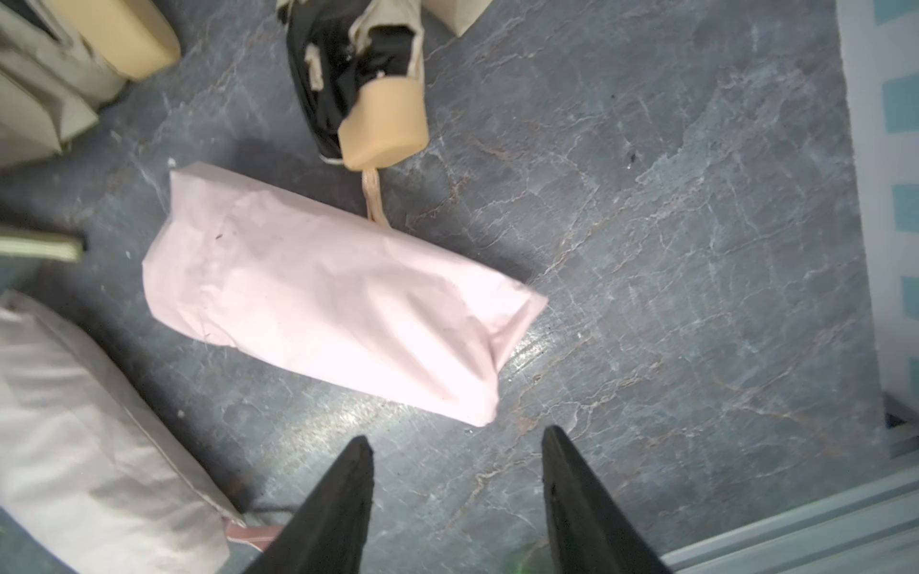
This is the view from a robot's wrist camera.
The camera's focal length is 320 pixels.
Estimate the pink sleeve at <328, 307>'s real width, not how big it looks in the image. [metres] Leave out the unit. 0.084
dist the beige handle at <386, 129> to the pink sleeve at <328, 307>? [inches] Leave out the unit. 3.4
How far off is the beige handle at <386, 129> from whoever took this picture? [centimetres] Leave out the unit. 12.7
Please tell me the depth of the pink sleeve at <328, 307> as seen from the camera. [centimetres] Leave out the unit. 16.4
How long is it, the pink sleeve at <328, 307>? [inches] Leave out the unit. 7.3
